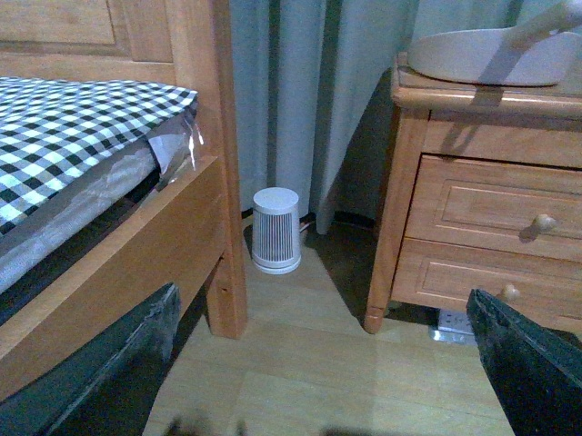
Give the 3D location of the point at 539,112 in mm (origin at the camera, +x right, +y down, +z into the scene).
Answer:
(305, -136, 439)

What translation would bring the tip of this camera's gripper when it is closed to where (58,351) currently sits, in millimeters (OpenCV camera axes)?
(-158, 61, 130)

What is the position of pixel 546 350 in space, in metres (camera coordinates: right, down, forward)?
(0.056, 0.028, 0.078)

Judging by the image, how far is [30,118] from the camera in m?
0.29

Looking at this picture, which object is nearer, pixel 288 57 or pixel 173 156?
pixel 173 156

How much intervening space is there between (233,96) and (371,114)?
18.07 inches

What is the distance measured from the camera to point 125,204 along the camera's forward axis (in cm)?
34.7

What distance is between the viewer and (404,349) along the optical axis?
70.5cm

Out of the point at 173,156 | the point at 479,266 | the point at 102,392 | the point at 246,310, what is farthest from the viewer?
the point at 246,310

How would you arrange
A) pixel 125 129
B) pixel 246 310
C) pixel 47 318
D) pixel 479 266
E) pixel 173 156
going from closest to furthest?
pixel 47 318 → pixel 125 129 → pixel 173 156 → pixel 479 266 → pixel 246 310

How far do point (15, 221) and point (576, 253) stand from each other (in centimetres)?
64.2

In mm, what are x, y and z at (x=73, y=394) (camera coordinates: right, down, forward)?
(-38, 30, 63)

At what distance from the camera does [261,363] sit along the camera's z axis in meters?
0.68

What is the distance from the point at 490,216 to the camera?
1.697ft

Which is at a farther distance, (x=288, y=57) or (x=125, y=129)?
(x=288, y=57)

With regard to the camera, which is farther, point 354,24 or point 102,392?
point 354,24

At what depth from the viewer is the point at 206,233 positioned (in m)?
0.48

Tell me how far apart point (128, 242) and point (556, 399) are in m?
0.30

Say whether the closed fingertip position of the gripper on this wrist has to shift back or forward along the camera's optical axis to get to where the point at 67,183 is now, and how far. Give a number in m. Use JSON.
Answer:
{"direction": "forward", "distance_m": 0.157}

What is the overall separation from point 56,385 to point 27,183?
21.8 centimetres

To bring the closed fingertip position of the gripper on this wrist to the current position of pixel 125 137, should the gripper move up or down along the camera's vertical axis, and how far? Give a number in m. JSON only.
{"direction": "up", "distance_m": 0.096}

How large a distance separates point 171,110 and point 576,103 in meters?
0.47

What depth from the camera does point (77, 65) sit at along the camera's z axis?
0.45 meters

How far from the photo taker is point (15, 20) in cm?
43.9

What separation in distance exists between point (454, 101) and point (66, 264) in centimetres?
45.7

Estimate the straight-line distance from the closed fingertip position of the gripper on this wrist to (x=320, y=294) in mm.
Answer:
744

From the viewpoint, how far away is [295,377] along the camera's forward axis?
2.157 feet
